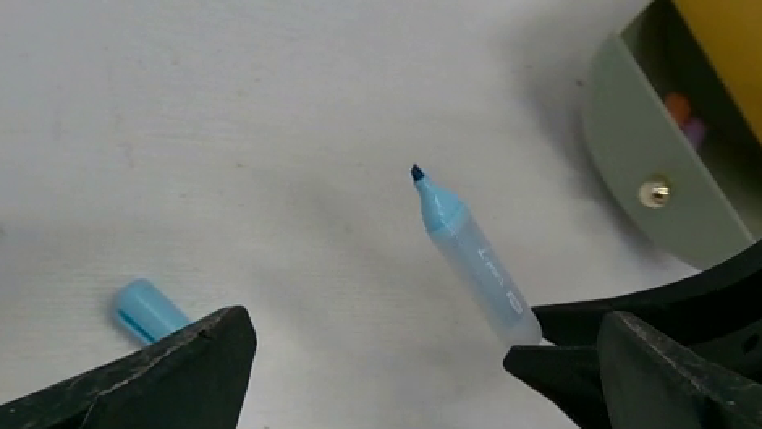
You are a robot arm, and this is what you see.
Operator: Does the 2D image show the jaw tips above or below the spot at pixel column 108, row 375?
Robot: The jaw tips appear above the spot at pixel column 108, row 375 in the 2D image.
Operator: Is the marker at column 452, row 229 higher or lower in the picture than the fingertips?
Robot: In the picture, the marker at column 452, row 229 appears higher than the fingertips.
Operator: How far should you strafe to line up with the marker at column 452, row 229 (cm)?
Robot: Around 0.7cm to the right.
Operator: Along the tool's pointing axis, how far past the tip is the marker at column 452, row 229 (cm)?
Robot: About 9.8cm, forward only.
